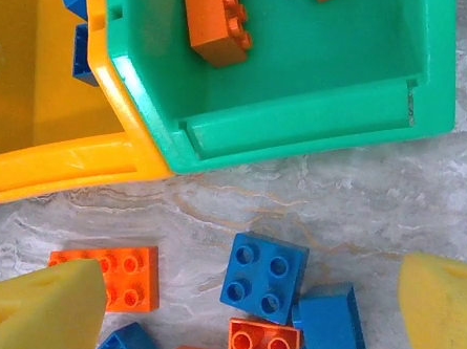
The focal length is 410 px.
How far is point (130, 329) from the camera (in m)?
0.199
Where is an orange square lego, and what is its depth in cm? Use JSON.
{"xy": [125, 273], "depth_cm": 20.6}
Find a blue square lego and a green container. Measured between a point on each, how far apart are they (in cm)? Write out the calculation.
Blue square lego: at (264, 273), depth ≈ 17.9 cm
Green container: at (308, 122), depth ≈ 16.5 cm
Offset across the image ≈ 6.8 cm
Depth offset = 17.9 - 16.5 = 1.4 cm
Distance = √(offset across the image² + depth offset²) = √(6.8² + 1.4²) = 6.9 cm
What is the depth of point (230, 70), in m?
0.220
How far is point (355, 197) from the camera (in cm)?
19.2
